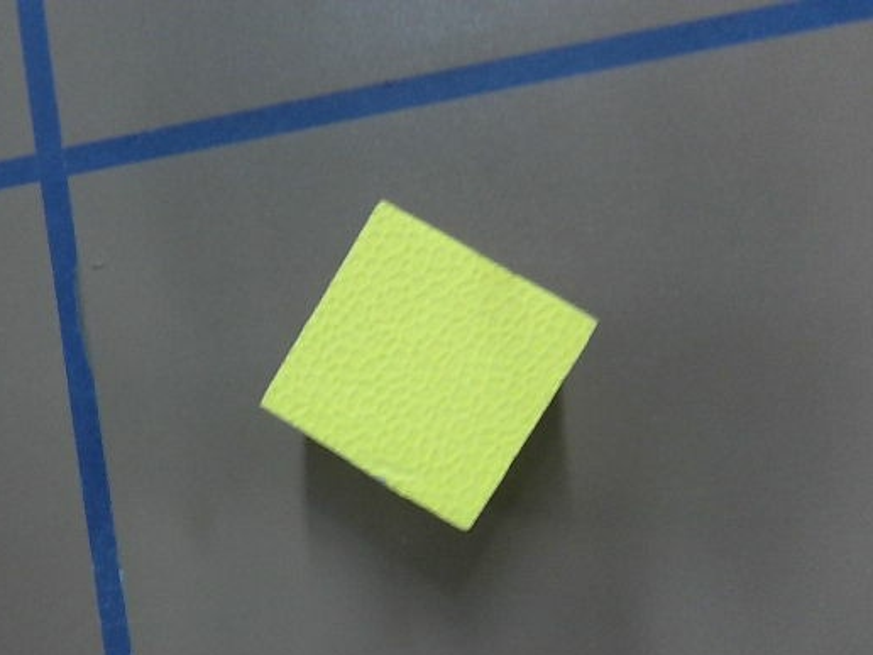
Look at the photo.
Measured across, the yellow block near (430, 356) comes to 58 millimeters.
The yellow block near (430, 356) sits 183 millimeters from the camera.
